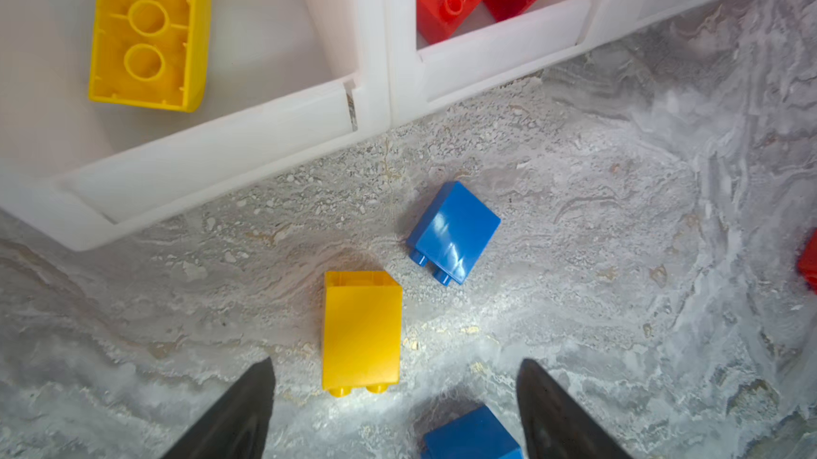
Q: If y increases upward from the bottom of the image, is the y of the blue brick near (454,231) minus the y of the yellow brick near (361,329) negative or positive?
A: positive
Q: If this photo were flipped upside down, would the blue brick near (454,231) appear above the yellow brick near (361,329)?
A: no
